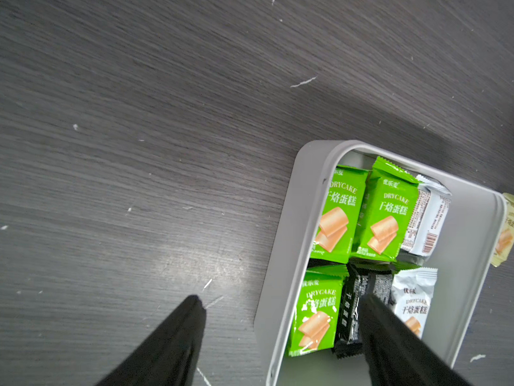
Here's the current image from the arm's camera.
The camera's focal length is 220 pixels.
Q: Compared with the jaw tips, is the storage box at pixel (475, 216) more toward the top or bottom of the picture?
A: top
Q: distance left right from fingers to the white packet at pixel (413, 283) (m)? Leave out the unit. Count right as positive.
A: 0.134
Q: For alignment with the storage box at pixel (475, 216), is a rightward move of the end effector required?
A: yes
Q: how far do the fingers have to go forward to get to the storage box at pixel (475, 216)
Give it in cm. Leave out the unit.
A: 11.1
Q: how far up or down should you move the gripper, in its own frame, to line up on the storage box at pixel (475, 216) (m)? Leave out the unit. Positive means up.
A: -0.028
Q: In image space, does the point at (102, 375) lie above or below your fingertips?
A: below
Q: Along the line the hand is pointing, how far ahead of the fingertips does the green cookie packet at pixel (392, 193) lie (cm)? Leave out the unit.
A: 9.5
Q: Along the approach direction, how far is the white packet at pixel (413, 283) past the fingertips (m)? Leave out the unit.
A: 0.083
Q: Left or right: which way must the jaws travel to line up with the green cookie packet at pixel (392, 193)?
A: right
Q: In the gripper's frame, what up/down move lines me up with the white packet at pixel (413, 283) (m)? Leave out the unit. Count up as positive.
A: -0.082
